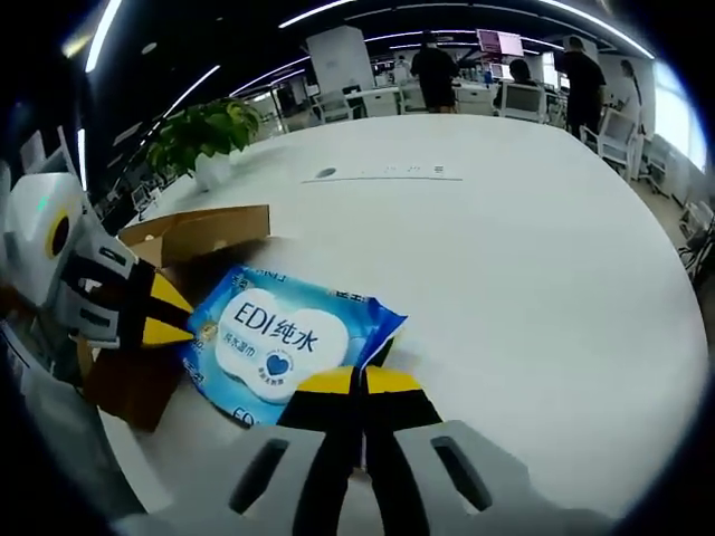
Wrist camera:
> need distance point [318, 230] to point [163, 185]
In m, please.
6.126 m
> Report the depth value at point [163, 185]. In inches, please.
155.0 in
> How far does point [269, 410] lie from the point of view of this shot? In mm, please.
112 mm
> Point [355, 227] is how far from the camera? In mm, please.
278 mm
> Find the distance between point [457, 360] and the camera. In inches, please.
5.6 in
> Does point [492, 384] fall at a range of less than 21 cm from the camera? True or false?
True
